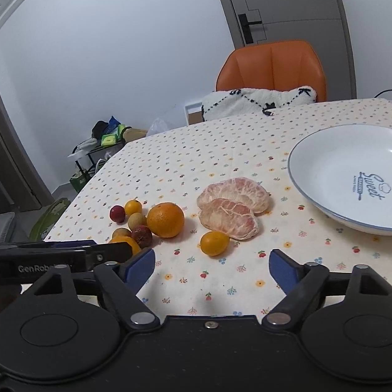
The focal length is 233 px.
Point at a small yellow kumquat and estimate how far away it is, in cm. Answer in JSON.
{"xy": [215, 243], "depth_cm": 21.3}
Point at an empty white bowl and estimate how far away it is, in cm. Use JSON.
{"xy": [313, 181], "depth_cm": 24.7}
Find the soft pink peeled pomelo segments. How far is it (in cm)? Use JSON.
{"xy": [229, 219], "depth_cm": 23.5}
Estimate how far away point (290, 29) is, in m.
1.254
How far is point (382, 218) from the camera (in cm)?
18.4
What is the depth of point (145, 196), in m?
0.351
